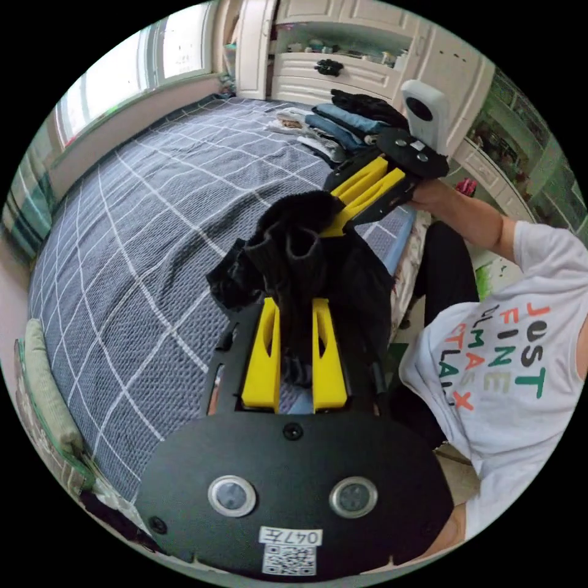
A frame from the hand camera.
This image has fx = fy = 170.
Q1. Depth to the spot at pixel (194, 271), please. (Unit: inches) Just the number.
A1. 12

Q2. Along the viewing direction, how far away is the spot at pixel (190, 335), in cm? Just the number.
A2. 27

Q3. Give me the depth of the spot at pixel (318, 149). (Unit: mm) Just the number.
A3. 521

